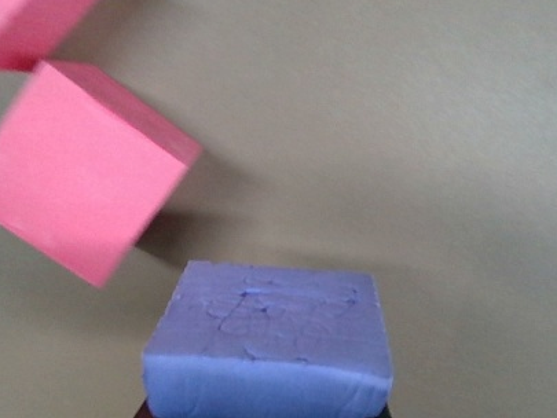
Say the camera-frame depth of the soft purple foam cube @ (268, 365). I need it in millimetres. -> 125 mm
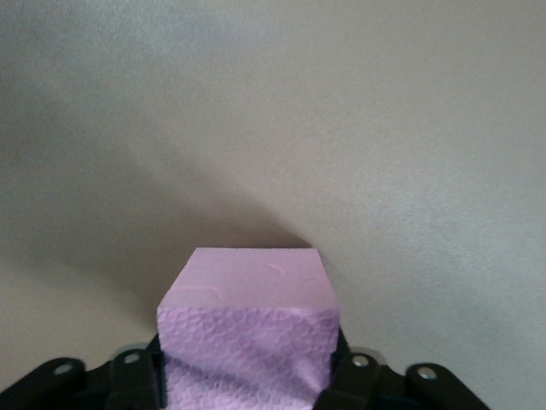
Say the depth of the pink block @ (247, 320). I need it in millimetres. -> 118 mm
